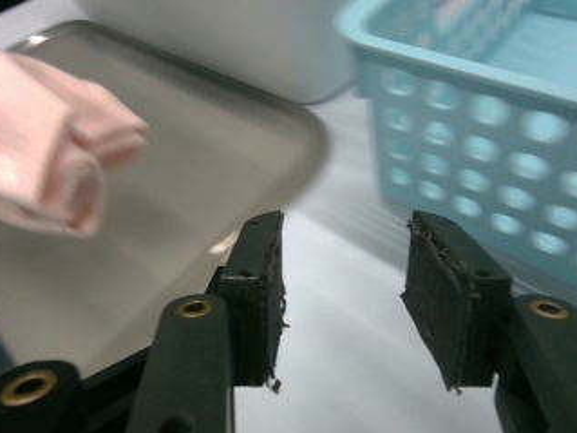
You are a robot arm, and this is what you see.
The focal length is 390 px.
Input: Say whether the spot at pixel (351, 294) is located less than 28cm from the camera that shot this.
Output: yes
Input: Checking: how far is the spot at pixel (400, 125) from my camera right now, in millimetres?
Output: around 139mm
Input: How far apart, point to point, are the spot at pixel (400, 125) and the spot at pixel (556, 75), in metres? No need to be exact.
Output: around 0.14m
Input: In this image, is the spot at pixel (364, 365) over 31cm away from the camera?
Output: no
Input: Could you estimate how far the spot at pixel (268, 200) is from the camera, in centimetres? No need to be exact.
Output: around 19cm
